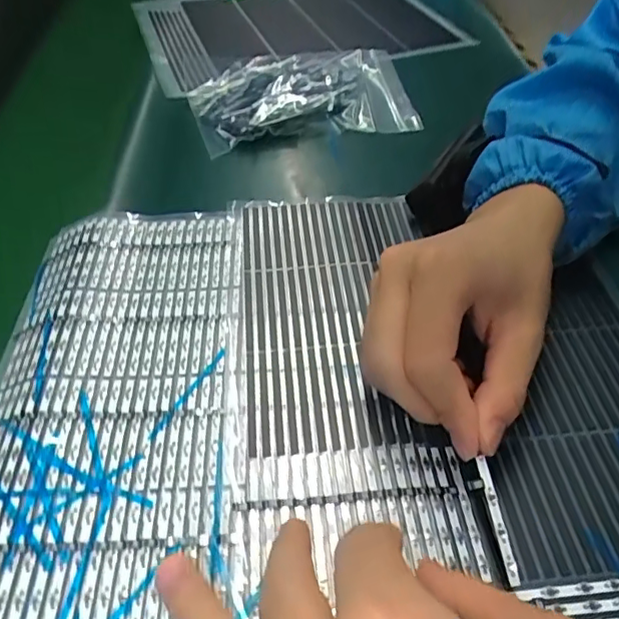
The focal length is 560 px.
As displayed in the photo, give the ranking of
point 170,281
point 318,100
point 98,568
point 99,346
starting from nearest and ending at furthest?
point 98,568
point 99,346
point 170,281
point 318,100

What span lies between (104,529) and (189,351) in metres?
0.098

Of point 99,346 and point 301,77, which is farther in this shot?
point 301,77

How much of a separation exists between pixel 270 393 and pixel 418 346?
0.086 meters

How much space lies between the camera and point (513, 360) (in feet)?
0.814

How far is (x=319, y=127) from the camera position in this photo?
0.456 meters

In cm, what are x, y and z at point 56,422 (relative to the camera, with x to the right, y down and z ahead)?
(-12.2, 5.4, 27.1)

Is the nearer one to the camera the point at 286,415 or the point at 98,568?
the point at 98,568

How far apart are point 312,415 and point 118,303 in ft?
0.441

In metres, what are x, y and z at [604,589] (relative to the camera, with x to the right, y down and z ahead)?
(0.117, 0.111, 0.222)

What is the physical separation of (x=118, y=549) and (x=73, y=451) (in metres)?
0.053

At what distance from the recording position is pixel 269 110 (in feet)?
1.482

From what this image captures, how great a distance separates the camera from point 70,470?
0.840 ft

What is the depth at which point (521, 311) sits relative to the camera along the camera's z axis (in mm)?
257

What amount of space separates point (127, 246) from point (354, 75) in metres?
0.278

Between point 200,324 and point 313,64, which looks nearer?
point 200,324

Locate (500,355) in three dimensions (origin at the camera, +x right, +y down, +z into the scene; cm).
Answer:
(8.4, 2.0, 24.8)

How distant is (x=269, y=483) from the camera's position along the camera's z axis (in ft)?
0.821

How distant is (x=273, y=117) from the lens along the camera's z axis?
1.459 ft

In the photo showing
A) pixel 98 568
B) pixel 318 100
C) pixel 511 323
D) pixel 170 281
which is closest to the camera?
pixel 98 568

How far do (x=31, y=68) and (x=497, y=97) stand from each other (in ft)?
1.988

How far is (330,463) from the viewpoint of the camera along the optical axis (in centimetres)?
25.7

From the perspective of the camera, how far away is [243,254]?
0.354 meters
